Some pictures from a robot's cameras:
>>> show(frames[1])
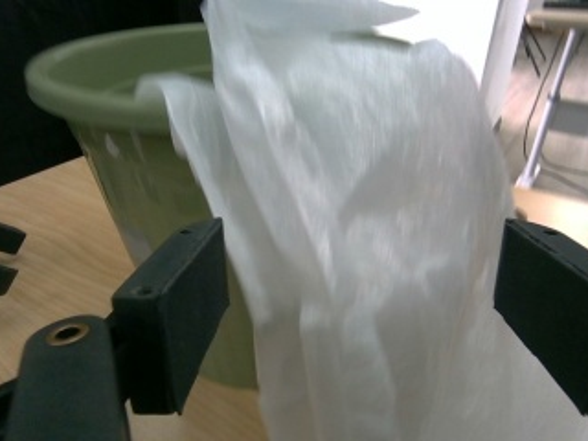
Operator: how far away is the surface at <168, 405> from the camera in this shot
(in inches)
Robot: 2.8 inches
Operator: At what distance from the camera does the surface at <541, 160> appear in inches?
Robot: 76.4 inches
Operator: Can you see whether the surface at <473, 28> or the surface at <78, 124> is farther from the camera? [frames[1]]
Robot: The surface at <473, 28>
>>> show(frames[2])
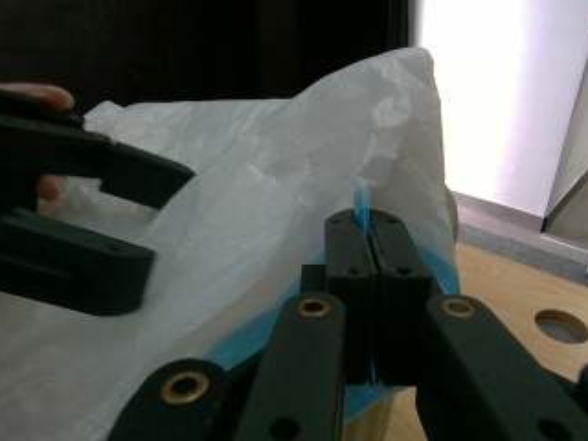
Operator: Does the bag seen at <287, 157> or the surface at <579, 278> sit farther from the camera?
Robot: The surface at <579, 278>
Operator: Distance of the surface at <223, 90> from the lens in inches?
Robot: 56.9 inches
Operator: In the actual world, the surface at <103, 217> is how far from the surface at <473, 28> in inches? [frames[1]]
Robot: 63.0 inches
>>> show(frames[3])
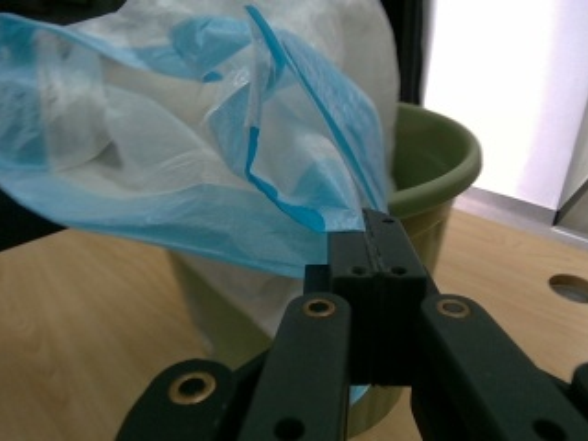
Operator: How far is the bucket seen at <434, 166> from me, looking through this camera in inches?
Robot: 11.2 inches
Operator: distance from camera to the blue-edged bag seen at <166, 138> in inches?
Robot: 5.8 inches
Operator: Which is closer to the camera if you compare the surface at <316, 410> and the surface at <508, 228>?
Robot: The surface at <316, 410>
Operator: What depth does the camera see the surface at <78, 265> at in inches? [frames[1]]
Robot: 15.3 inches
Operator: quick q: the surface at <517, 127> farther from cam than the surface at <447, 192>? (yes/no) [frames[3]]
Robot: Yes
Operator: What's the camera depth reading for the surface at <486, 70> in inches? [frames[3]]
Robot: 64.1 inches
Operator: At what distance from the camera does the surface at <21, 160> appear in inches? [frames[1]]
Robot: 47.5 inches
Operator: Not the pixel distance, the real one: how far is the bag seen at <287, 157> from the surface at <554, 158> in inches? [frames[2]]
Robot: 69.0 inches
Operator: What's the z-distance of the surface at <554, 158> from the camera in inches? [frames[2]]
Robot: 59.9 inches
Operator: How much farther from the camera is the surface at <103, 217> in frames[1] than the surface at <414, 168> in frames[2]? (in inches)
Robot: 13.2 inches
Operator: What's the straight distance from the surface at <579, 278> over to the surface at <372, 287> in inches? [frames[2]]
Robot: 65.9 inches
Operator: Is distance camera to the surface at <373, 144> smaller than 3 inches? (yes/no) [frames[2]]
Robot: No
